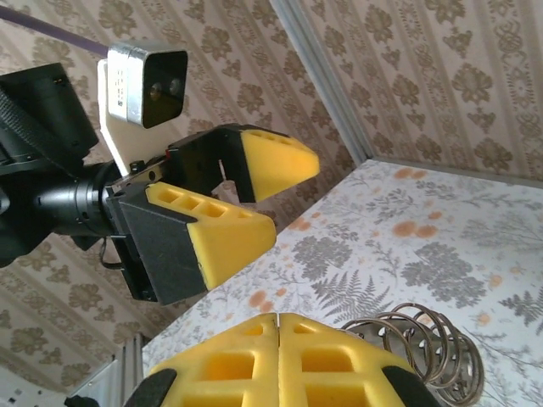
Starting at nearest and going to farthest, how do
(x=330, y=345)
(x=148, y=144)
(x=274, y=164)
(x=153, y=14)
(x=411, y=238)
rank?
(x=330, y=345)
(x=148, y=144)
(x=274, y=164)
(x=411, y=238)
(x=153, y=14)

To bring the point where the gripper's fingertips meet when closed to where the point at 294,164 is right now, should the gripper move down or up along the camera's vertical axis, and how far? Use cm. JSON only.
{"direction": "up", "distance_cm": 6.4}

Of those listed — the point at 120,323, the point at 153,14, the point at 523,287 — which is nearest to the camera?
the point at 523,287

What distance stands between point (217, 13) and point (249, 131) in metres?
0.58

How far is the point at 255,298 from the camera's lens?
0.66 meters

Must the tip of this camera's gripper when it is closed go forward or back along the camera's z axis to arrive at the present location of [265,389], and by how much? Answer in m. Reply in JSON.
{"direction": "back", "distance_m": 0.036}

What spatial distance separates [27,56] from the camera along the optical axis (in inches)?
23.50

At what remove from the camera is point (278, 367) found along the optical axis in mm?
63

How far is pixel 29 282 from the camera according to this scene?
2.226ft

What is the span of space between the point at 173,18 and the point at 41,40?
24.5 cm

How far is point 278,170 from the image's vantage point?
25.2 centimetres

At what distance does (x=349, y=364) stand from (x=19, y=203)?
0.25 metres

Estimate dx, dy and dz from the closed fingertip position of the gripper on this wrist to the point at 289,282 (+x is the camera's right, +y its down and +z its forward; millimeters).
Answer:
(29, 117, 543)

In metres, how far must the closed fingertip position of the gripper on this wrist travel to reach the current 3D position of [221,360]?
0.03

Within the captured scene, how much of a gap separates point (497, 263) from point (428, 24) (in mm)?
368

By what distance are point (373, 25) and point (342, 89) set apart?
216 millimetres

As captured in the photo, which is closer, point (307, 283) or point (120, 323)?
point (307, 283)

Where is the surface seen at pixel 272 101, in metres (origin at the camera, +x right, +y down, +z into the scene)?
(-0.003, -0.243, 0.789)

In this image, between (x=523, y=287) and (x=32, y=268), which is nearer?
(x=523, y=287)

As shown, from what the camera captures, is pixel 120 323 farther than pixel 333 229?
Yes

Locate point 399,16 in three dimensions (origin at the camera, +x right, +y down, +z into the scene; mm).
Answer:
(207, -309, 543)

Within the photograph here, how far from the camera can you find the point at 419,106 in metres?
0.64

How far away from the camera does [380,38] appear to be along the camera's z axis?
1.992 feet

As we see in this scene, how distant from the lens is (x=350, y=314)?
499mm

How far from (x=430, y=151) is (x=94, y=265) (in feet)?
2.51

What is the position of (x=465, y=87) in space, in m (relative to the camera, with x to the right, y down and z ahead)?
(0.309, -0.187, 0.530)

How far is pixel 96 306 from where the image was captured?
0.74 meters
